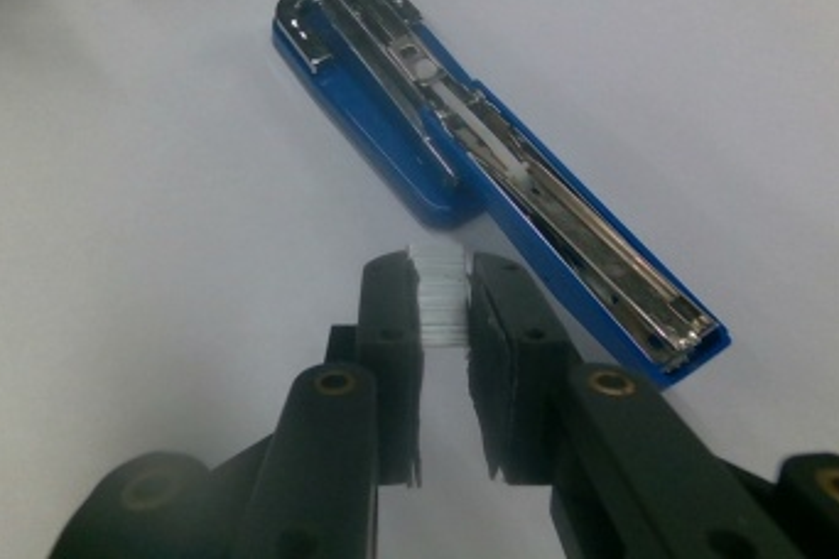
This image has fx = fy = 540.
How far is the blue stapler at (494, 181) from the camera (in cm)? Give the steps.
Physical size ~ 4.1 cm
Edge pixels: (450, 225), (538, 139)
Size in the image = sqrt((538 - 450)**2 + (225 - 139)**2) = 123 px
Depth = focal length * physical size / size in the image = 540 * 4.1 / 123 = 18.0 cm
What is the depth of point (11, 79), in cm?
23.5
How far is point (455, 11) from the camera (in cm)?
24.6
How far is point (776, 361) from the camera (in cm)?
16.8
